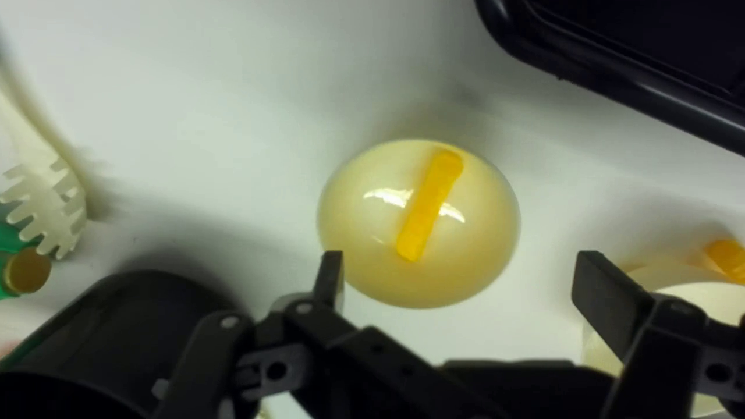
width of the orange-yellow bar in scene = 14 mm
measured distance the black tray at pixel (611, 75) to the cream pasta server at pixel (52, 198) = 258 mm
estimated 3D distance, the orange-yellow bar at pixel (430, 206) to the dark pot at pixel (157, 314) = 147 mm
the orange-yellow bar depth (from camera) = 191 mm
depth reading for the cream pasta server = 219 mm
